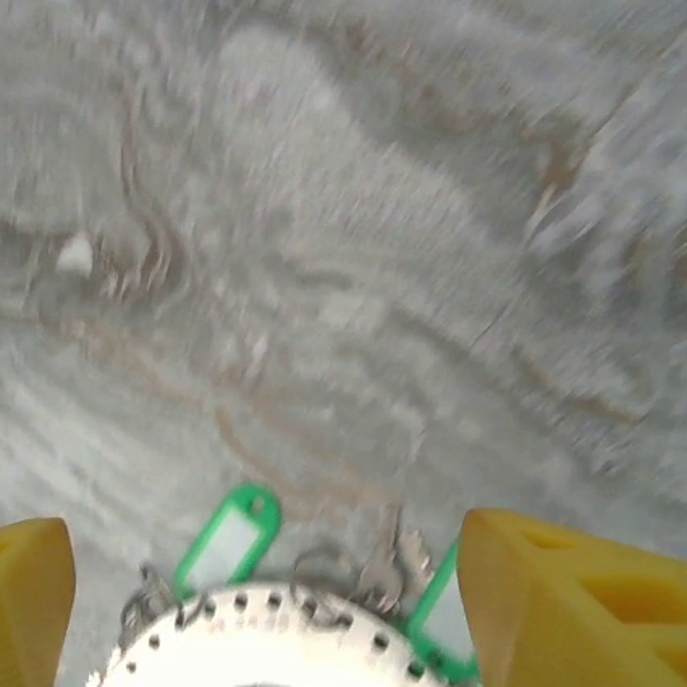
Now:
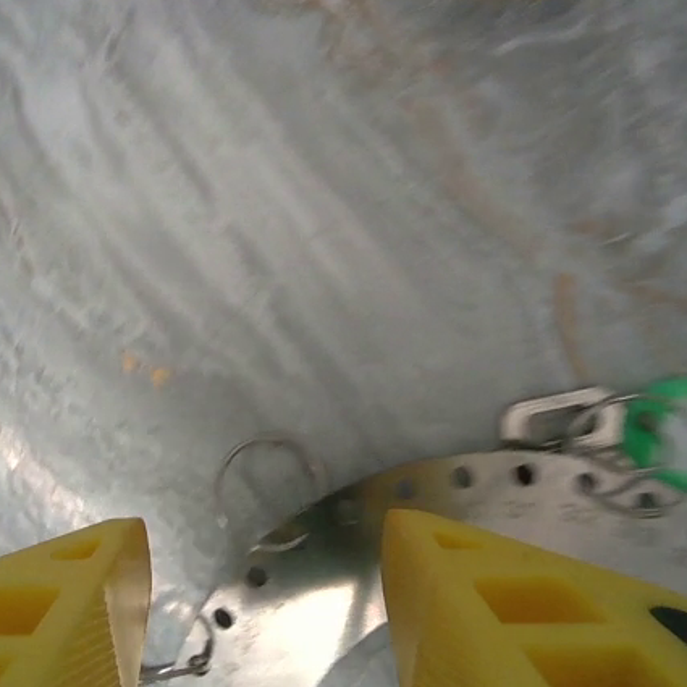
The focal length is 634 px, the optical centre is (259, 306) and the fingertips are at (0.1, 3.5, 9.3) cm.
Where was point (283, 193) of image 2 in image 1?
[83, 431]
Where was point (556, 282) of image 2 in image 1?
[216, 413]
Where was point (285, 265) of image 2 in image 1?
[93, 468]
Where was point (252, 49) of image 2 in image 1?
[54, 371]
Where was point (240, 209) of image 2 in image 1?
[66, 449]
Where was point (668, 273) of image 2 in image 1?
[266, 382]
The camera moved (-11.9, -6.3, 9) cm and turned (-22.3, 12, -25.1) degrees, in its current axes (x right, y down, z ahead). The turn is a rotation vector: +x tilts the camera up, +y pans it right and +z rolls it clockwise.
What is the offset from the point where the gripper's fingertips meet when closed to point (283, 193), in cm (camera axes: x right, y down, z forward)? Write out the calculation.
Same point in image 1: (83, 431)
Lens distortion: small
With the camera's turn undone = (83, 431) rotated by (22.3, -12, 25.1) degrees = (-60, 59)
Shift in x = -60 − 283 = -343 px
Pixels from centre = -60 − 259 = -319 px
Depth = (focal length × move right − pixels from centre × move ahead) / shift = (634 × (-11.9) − (-319) × 9) / (-343) = (-7544.6 − (-2871)) / (-343) = -4673.6 / (-343) = 13.6 cm
Right of the camera = (x − centre x) × depth / focal length = (283 − 259) × 13.6 / 634 = 0.5 cm
Down from the camera = (y − centre y) × depth / focal length = (193 − 306) × 13.6 / 634 = -2.4 cm
From the fingertips = (right, down, depth) − fingertips = (0.5, -2.4, 13.6) − (0.1, 3.5, 9.3) = (0.4, -5.9, 4.3) cm
Between the fingers? no
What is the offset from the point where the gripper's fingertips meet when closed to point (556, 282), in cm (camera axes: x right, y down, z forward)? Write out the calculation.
Same point in image 1: (216, 413)
Lens distortion: small
With the camera's turn undone = (216, 413) rotated by (22.3, -12, 25.1) degrees = (91, 108)
Shift in x = 91 − 556 = -465 px
Pixels from centre = 91 − 259 = -168 px
Depth = (focal length × move right − pixels from centre × move ahead) / shift = (634 × (-11.9) − (-168) × 9) / (-465) = (-7544.6 − (-1512)) / (-465) = -6032.6 / (-465) = 13.0 cm
Right of the camera = (x − centre x) × depth / focal length = (556 − 259) × 13.0 / 634 = 6.1 cm
Down from the camera = (y − centre y) × depth / focal length = (282 − 306) × 13.0 / 634 = -0.5 cm
From the fingertips = (right, down, depth) − fingertips = (6.1, -0.5, 13.0) − (0.1, 3.5, 9.3) = (6.0, -4.0, 3.7) cm
Between the fingers? no
